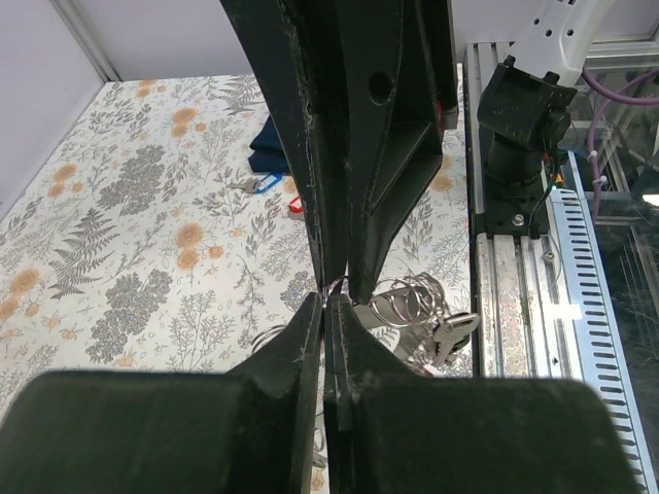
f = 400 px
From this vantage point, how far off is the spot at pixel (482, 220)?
approximately 48.6 cm
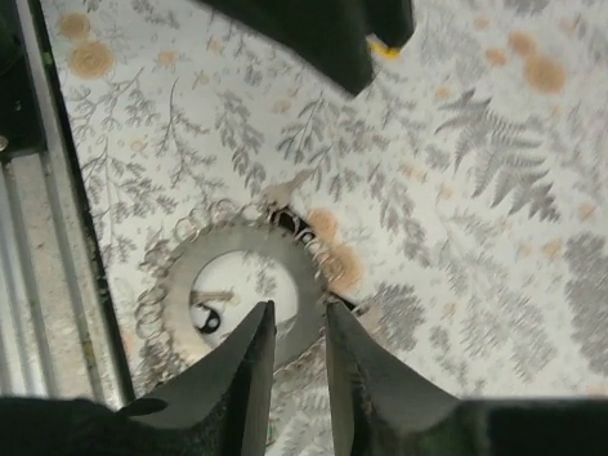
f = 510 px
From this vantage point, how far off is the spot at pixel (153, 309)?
approximately 39.1 cm
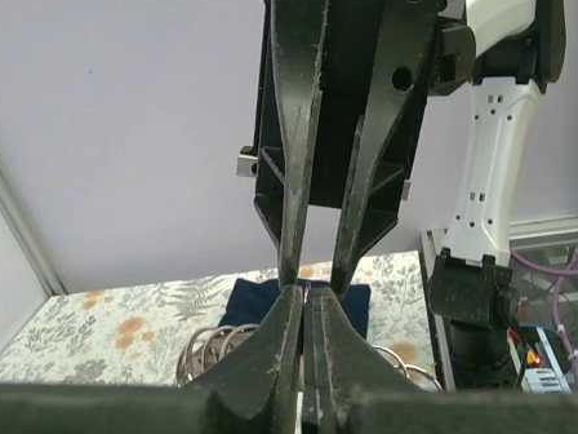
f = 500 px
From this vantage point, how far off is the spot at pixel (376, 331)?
approximately 67.8 cm
